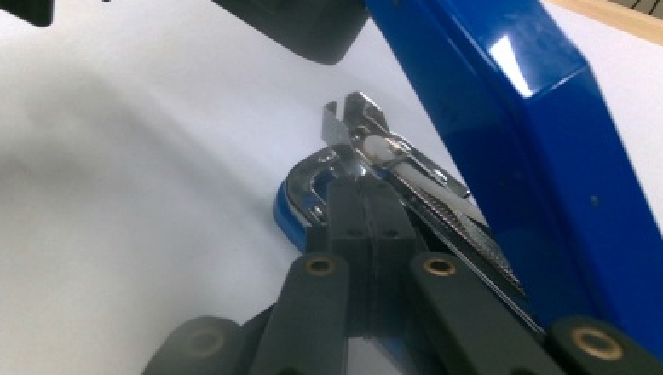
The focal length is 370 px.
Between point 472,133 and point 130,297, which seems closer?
point 472,133

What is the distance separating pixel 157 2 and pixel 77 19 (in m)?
0.05

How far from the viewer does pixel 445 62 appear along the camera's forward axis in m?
0.07

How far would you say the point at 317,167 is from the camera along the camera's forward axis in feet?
0.42

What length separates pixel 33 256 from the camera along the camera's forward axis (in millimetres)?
121

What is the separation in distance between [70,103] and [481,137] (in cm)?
18.4

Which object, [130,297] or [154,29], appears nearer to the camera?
[130,297]

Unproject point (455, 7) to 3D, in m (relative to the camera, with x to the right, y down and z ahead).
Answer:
(0.021, -0.031, 0.064)

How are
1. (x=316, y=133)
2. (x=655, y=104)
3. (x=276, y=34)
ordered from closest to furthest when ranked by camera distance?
(x=276, y=34)
(x=316, y=133)
(x=655, y=104)

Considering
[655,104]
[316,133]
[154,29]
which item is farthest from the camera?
[154,29]

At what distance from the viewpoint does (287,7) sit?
81 mm

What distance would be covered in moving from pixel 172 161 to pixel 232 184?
29 mm

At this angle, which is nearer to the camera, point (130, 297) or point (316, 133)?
point (130, 297)

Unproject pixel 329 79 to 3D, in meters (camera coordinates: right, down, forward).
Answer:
(-0.001, -0.056, 0.191)

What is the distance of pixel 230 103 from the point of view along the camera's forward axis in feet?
0.58

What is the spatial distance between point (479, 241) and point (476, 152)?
0.03 metres

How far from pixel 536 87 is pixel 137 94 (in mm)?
174

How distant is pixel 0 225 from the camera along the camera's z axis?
128mm

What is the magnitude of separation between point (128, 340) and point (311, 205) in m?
0.07

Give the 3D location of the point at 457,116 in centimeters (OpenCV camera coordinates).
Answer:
(2.5, -1.4, 7.4)

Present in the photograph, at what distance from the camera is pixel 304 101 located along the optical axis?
17.9 cm

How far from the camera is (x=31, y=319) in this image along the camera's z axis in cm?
10.9

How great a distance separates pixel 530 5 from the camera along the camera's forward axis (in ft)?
0.22
